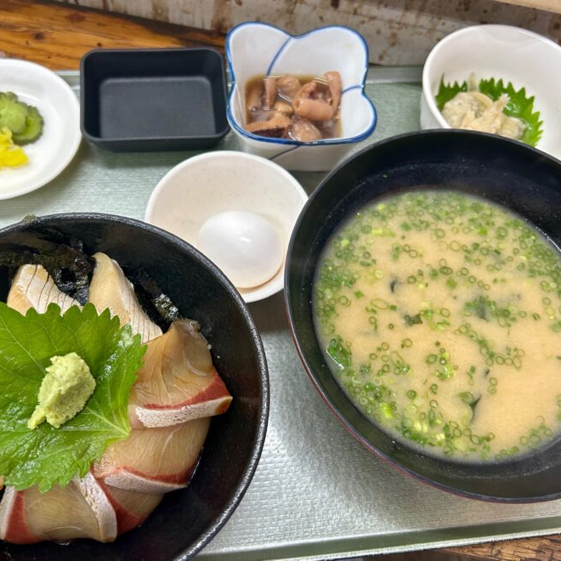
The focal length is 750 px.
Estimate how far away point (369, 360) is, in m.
0.35
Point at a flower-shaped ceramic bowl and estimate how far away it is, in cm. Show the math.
Location: (303, 61)
Edges: (240, 24), (353, 143)
Apparent size = √((353 - 240)² + (143 - 24)²) = 164 px
Real size ≈ 9.2 cm
Depth = focal length × real size / apparent size = 750 × 9.2 / 164 = 42.1 cm
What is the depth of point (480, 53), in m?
0.45
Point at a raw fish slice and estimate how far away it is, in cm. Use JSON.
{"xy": [57, 513], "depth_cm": 29.6}
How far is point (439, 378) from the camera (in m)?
0.35
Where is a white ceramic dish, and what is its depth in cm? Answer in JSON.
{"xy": [525, 71], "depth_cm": 44.9}
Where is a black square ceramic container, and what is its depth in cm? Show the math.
Location: (153, 99)
Edges: (82, 98), (224, 99)
Apparent size = √((224 - 82)² + (99 - 98)²) = 142 px
Real size ≈ 8.4 cm
Depth = focal length × real size / apparent size = 750 × 8.4 / 142 = 44.4 cm
